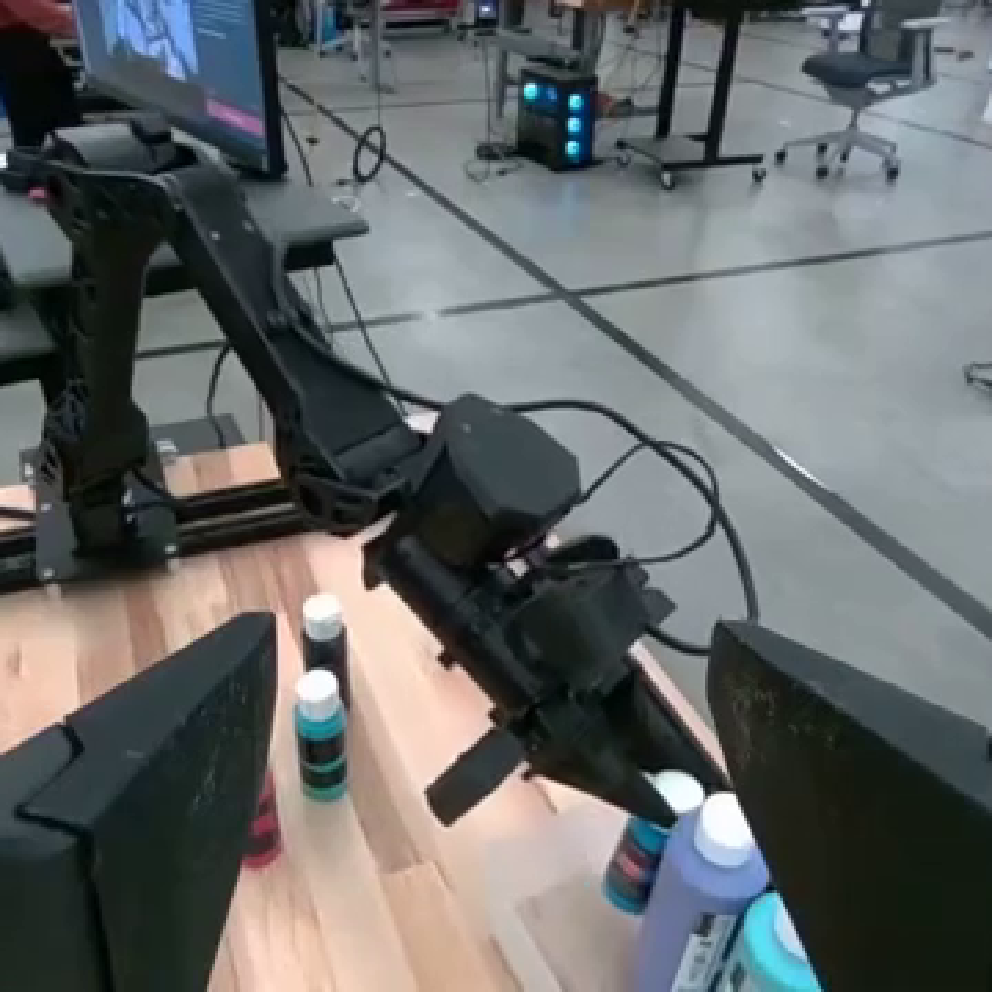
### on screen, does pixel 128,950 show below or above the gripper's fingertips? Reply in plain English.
Pixel 128,950 appears below the gripper's fingertips in the picture.

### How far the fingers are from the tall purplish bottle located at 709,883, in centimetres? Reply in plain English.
Straight-line range from the fingertips to the tall purplish bottle located at 709,883: 37.3cm.

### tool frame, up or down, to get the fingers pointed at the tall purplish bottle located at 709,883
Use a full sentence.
In the gripper's frame, pointing straight at the tall purplish bottle located at 709,883 requires the gripper to move down.

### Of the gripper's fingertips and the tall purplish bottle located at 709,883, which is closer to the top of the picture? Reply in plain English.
The gripper's fingertips are closer to the top edge than the tall purplish bottle located at 709,883.

